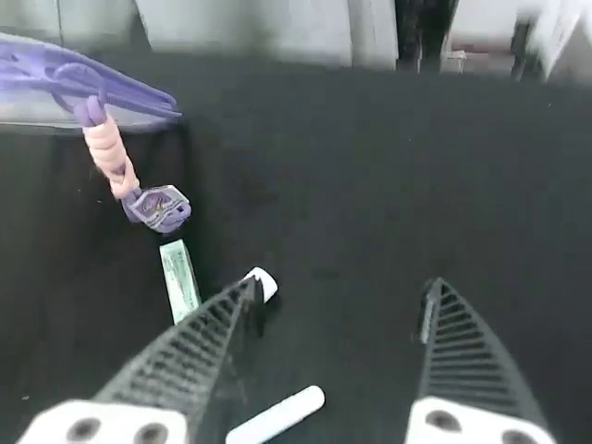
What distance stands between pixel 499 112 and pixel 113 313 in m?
0.32

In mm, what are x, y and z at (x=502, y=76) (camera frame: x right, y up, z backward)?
(184, 123, -365)

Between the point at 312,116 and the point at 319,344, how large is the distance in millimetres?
197

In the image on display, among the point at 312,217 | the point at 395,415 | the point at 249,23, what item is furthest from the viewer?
the point at 249,23

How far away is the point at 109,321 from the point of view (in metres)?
0.26

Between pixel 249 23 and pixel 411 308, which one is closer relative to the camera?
pixel 411 308

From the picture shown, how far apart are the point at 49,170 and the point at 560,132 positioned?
40.4cm

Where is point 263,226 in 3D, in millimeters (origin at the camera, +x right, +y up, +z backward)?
(-19, -6, -295)

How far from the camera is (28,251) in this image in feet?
0.98

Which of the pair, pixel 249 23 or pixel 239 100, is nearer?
pixel 239 100

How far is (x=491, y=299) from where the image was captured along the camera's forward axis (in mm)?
252

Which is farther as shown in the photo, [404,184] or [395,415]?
[404,184]

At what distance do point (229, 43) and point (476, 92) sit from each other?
0.47 meters

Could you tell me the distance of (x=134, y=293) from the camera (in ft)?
0.89

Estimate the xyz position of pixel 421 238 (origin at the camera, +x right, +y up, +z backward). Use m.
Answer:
(0.087, -0.013, -0.279)

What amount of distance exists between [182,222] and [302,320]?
114mm

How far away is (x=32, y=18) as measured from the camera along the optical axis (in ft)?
2.31

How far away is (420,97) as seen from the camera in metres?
0.36

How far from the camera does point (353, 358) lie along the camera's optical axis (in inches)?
9.37

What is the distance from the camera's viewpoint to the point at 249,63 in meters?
0.41

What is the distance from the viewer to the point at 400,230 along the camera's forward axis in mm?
283

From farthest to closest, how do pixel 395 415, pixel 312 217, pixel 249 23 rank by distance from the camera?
pixel 249 23 → pixel 312 217 → pixel 395 415

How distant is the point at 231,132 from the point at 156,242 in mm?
116
